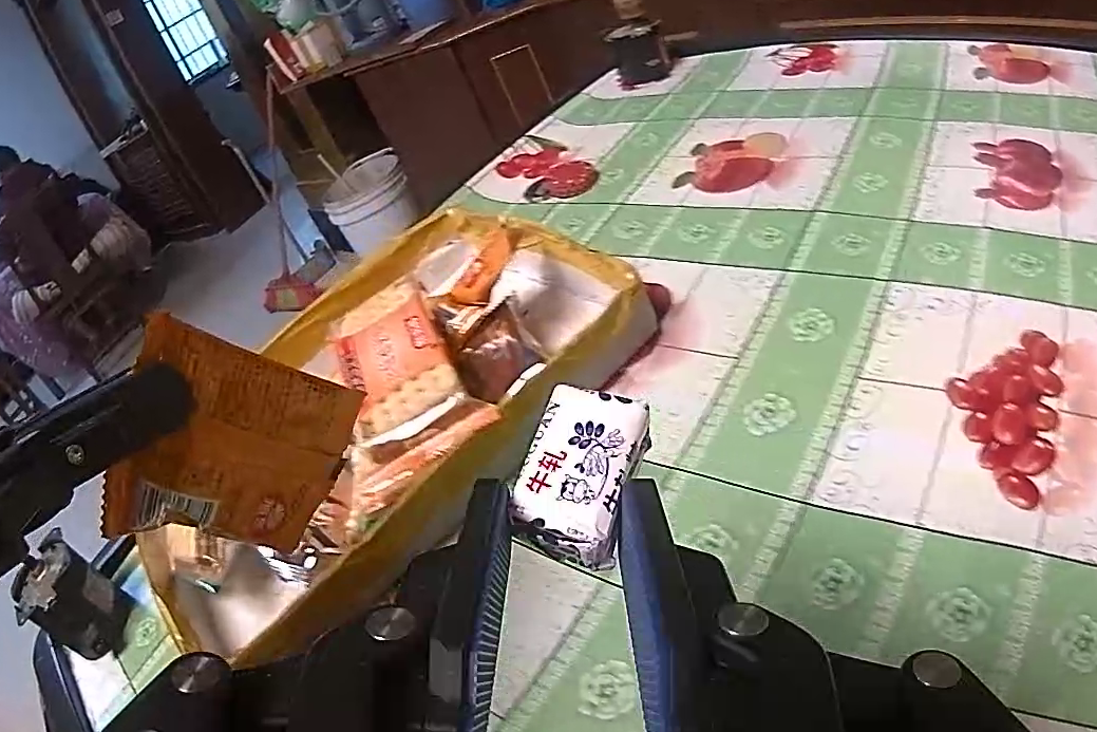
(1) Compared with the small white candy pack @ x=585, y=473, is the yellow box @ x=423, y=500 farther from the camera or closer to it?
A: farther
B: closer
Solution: A: farther
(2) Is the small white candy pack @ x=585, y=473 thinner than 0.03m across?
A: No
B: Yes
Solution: B: Yes
